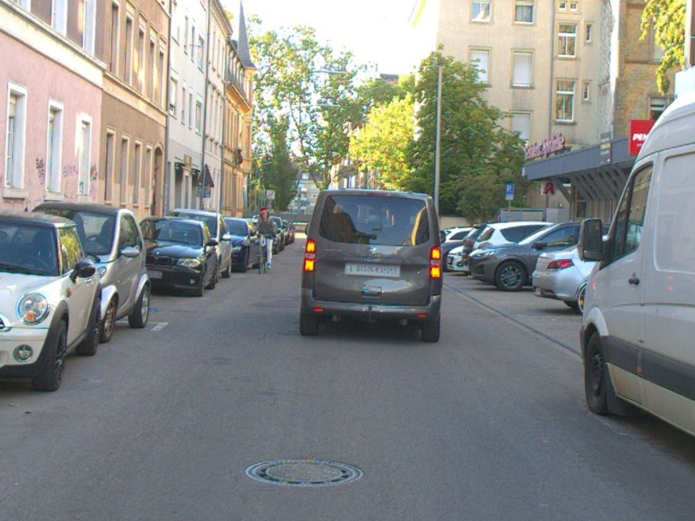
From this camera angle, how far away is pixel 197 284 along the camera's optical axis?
71.7 feet

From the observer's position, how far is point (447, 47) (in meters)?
66.9

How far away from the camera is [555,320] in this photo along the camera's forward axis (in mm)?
19345

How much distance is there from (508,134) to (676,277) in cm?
5562

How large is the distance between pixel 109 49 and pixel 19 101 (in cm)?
839

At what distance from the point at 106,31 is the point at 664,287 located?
24.4 metres

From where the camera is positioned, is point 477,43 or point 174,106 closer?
point 174,106

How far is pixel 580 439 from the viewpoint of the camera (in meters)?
8.29

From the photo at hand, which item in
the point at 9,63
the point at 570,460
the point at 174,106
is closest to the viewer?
the point at 570,460

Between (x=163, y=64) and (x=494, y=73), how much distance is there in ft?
99.7

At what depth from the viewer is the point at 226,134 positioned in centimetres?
6691

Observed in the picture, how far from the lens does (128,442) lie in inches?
302

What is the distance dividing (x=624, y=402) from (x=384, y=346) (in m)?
5.02

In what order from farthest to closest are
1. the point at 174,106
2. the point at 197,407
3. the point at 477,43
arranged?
1. the point at 477,43
2. the point at 174,106
3. the point at 197,407

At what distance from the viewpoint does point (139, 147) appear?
36651 millimetres

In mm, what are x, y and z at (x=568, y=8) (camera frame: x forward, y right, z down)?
(67260, 12953, -14107)

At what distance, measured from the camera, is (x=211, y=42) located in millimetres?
56324

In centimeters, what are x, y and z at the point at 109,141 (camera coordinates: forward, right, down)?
(3205, -660, -316)

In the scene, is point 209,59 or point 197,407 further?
point 209,59

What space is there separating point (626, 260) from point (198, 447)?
3.76 m

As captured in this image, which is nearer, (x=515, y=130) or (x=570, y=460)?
(x=570, y=460)

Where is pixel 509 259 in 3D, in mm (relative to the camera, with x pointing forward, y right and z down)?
(28411, 3990, -34)

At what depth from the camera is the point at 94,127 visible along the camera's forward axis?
29152 mm
